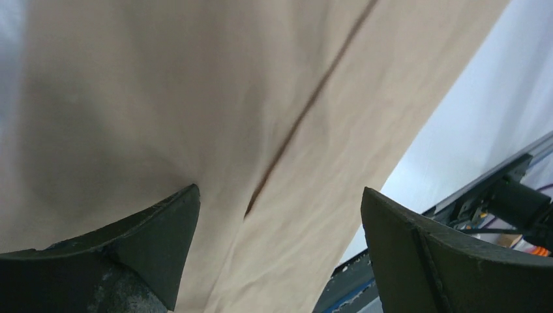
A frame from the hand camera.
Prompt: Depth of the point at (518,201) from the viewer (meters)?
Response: 0.40

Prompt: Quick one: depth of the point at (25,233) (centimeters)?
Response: 12

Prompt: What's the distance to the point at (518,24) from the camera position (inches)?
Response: 10

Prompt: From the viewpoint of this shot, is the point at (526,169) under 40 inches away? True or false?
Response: true

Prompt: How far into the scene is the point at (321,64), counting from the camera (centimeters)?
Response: 16

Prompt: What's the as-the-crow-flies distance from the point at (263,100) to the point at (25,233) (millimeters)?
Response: 123

